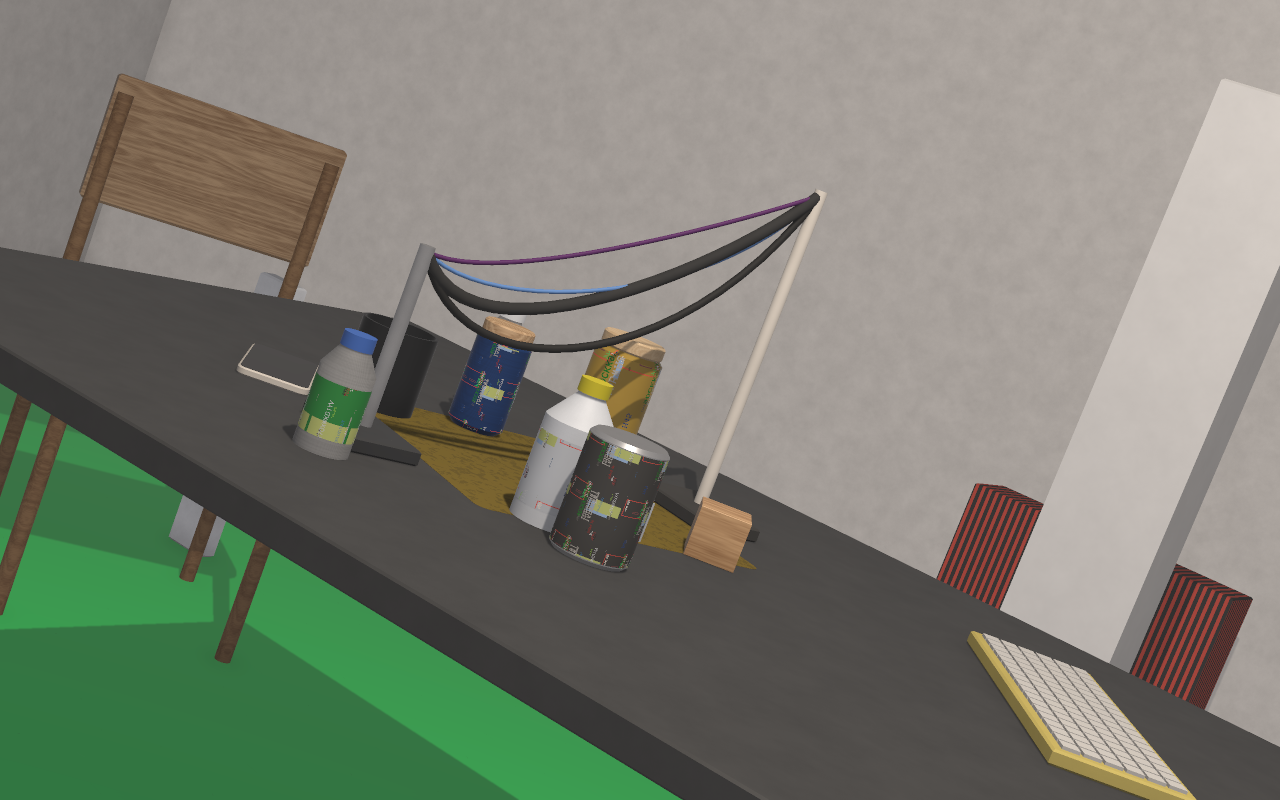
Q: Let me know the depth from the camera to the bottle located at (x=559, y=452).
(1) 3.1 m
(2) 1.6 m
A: 2
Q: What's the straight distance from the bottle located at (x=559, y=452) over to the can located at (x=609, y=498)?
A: 0.1 m
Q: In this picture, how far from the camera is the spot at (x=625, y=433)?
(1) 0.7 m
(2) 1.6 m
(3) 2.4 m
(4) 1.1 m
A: 2
